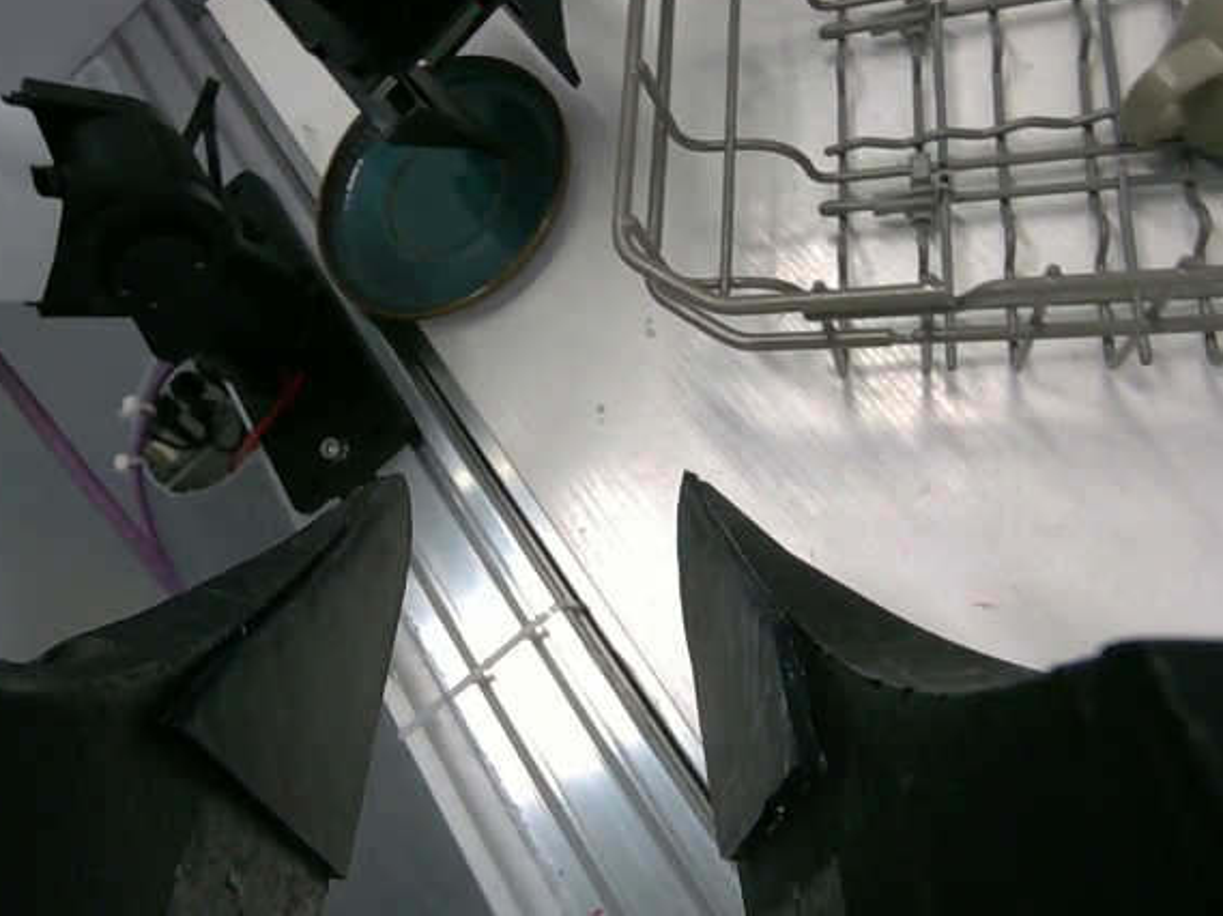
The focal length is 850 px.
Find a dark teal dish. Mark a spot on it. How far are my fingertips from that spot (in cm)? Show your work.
Where the fingertips would meet: pixel (539, 500), depth ≈ 14.9 cm
Dark teal dish: pixel (426, 229), depth ≈ 41.8 cm
Forward = object depth - fingertip depth = 41.8 - 14.9 = 26.9 cm
Right of the fingertips ≈ -6.5 cm
Down from the fingertips ≈ -10.1 cm
Distance = √(forward² + right² + down²) = √(26.9² + (-6.5)² + (-10.1)²) = 29.5 cm
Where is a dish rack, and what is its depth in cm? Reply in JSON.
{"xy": [912, 179], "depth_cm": 32.5}
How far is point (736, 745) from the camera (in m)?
0.093
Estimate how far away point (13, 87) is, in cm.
55.5
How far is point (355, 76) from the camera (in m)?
0.337
